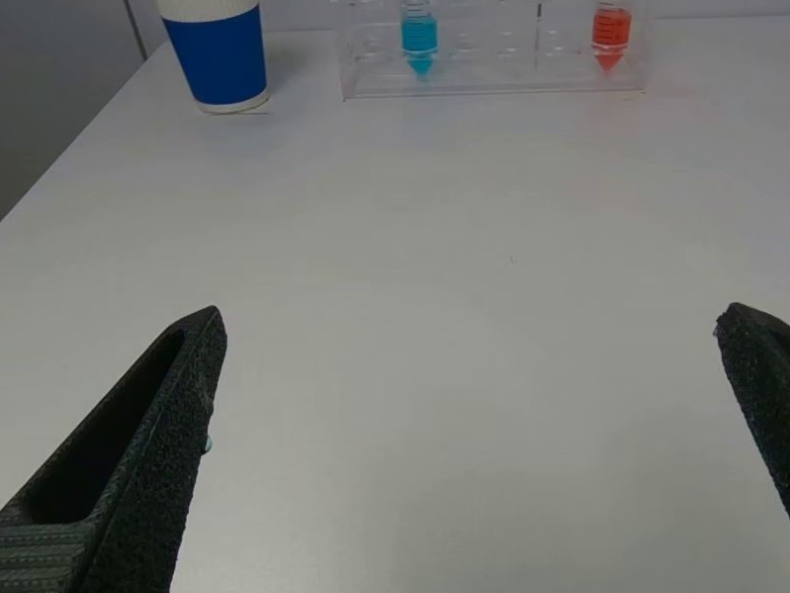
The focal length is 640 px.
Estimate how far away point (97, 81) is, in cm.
72.5
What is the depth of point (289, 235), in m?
0.370
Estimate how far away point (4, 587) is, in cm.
6.5
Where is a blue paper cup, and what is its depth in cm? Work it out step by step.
Pixel: (232, 86)
Endpoints: (177, 53), (262, 45)
Span in the image = √((262 - 177)² + (53 - 45)²) = 85 px
Real span ≈ 6.2 cm
Depth = focal length × real span / span in the image = 640 × 6.2 / 85 = 46.7 cm
